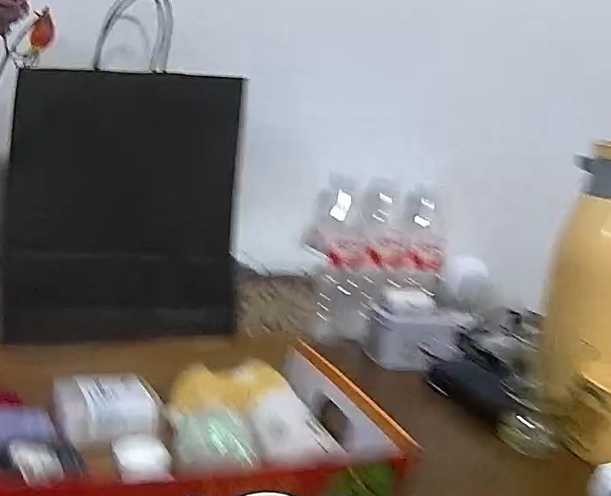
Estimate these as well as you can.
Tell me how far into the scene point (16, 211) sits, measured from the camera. 62.4 cm
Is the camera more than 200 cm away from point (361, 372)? no
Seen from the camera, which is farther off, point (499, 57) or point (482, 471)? point (499, 57)
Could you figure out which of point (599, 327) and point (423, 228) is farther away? point (423, 228)
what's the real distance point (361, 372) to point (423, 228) 23.7 cm
